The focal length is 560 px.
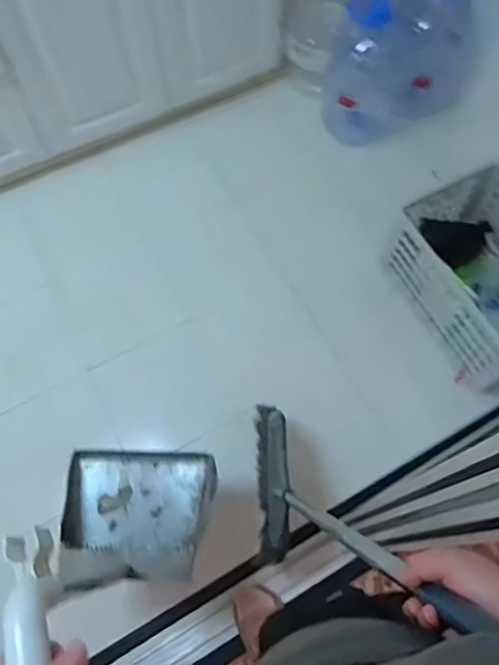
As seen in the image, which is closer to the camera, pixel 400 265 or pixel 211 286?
pixel 400 265

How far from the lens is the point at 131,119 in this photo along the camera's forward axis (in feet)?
5.26

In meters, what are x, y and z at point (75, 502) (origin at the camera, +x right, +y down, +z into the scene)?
(-0.326, 0.311, 1.097)

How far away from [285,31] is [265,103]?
0.961ft

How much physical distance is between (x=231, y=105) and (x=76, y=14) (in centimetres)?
70.8

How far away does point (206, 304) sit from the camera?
67.23 inches

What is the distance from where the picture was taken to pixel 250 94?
188.4cm

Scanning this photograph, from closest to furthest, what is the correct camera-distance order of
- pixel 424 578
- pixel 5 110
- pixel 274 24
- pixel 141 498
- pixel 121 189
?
pixel 424 578, pixel 141 498, pixel 5 110, pixel 274 24, pixel 121 189

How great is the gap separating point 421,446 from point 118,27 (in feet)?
4.45

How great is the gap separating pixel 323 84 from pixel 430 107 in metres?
0.35

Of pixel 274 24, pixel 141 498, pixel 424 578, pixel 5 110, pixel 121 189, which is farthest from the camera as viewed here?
pixel 121 189

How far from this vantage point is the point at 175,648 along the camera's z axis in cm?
122.2

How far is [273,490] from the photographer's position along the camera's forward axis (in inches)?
43.72

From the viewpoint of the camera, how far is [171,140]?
1.95 m

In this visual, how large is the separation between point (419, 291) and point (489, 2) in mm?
885

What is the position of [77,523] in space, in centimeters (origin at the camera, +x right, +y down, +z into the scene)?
(-31.7, 34.7, 109.0)

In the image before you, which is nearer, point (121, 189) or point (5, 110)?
point (5, 110)

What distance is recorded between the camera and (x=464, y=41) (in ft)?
5.19

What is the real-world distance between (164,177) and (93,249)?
13.48 inches

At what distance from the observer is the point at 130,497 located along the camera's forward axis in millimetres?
1121

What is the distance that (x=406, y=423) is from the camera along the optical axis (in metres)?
1.54

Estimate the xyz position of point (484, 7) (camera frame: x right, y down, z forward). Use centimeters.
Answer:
(68.7, -94.9, 152.6)
